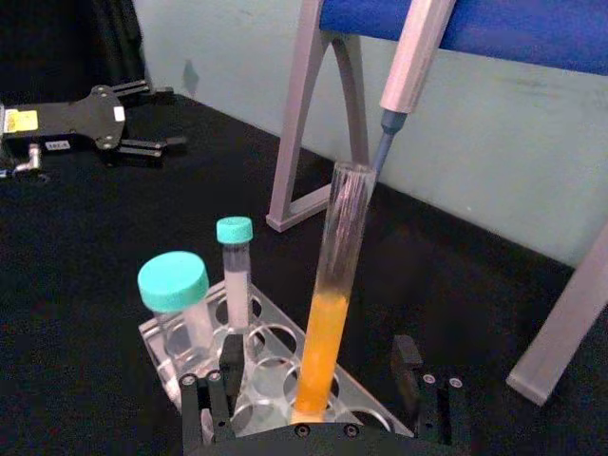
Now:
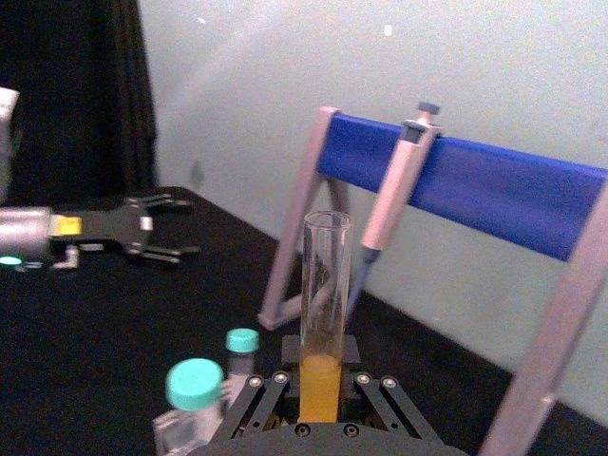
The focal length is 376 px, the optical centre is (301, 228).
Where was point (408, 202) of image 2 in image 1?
[439, 45]
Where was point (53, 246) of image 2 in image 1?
[9, 146]
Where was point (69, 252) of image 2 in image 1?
[31, 152]
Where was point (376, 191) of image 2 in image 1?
[397, 38]
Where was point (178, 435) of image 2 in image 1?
[166, 342]
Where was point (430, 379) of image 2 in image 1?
[465, 273]
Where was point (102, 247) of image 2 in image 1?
[67, 144]
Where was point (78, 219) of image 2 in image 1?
[34, 113]
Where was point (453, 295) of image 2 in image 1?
[491, 179]
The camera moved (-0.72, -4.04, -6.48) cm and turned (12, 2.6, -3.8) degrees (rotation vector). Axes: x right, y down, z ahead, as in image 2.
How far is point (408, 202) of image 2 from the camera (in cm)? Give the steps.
In image 1: (439, 45)
Lens distortion: small
Without the rotation = (439, 45) rotated by (-12, -2.6, 3.8) degrees = (419, 144)
Shift in y = 144 − 202 = -58 px
Pixels from centre = 144 − 228 = -84 px
Depth = (focal length × move down − pixels from centre × move ahead) ÷ shift = (376 × (-4.04) − (-84) × (-6.48)) ÷ (-58) = (-1519.04 − 544.32) ÷ (-58) = -2063.36 ÷ (-58) = 35.6 cm
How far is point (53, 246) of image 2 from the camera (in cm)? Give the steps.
In image 1: (9, 146)
Lens distortion: small
Without the rotation = (9, 146) rotated by (-12, -2.6, 3.8) degrees = (-7, 205)
Shift in x = -7 − 53 = -60 px
Pixels from centre = -7 − 301 = -308 px
Depth = (focal length × move right − pixels from centre × move ahead) ÷ shift = (376 × (-0.72) − (-308) × (-6.48)) ÷ (-60) = (-270.72 − 1995.84) ÷ (-60) = -2266.56 ÷ (-60) = 37.8 cm
